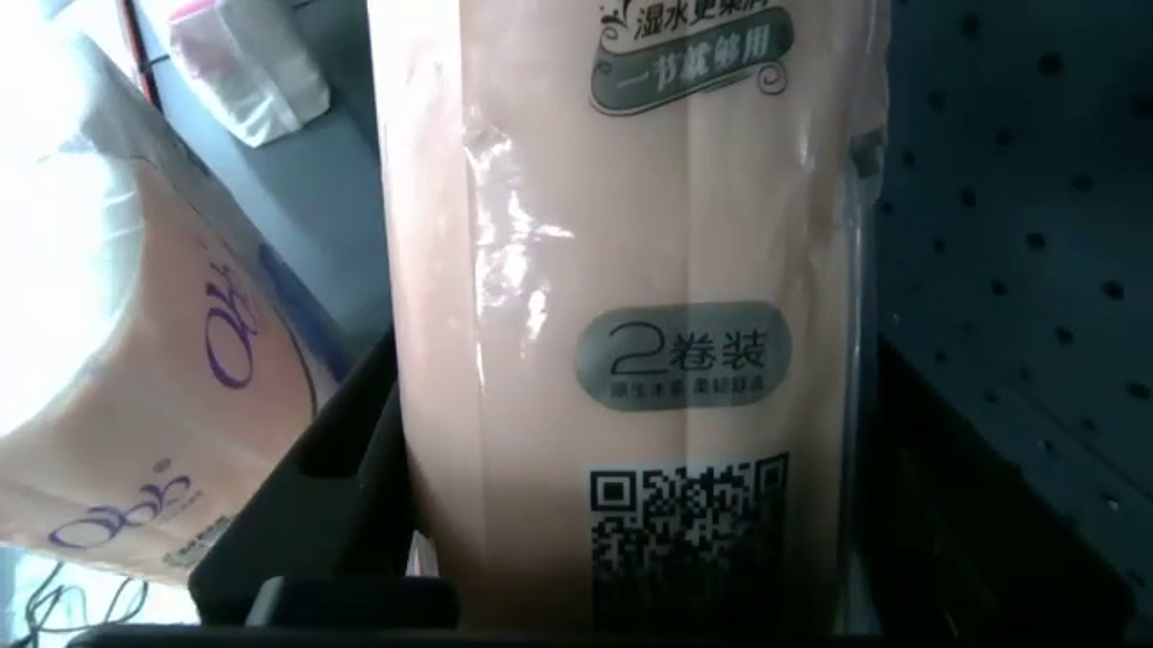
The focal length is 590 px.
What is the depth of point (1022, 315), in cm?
21.4
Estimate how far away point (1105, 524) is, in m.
0.22
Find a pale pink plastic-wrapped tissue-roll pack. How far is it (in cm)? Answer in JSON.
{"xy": [635, 141], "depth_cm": 6.8}
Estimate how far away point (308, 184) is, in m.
0.42
